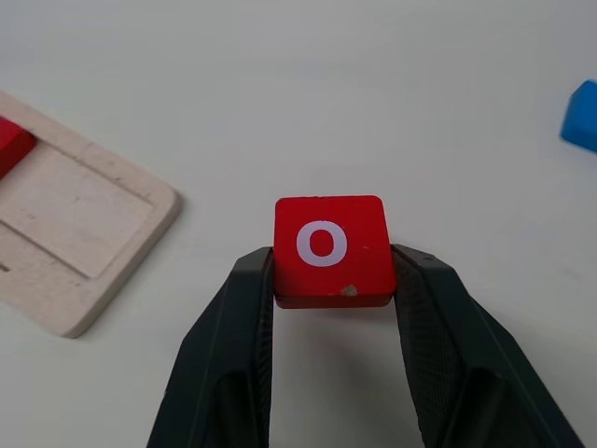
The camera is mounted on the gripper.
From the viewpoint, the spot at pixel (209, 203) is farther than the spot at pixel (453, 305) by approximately 0.066m.
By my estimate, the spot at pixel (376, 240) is 0.095m from the camera.
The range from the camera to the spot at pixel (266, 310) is 0.072m.
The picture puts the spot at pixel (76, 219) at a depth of 0.126m.
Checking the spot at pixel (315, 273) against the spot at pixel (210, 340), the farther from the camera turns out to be the spot at pixel (315, 273).
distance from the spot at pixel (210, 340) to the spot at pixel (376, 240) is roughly 0.050m
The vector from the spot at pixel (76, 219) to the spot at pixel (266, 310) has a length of 0.090m.
